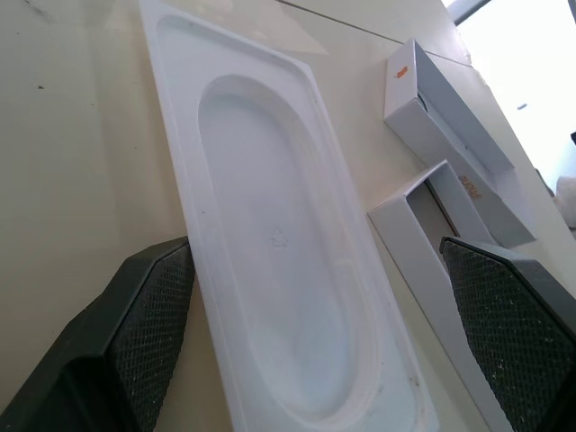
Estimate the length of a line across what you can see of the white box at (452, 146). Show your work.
Real span ≈ 18.6 cm
Edge pixels: (388, 65), (527, 241)
Span in pixels = √((527 − 388)² + (241 − 65)²) = 224 px
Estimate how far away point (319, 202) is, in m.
0.152
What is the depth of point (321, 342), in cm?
12.2
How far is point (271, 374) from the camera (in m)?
0.105
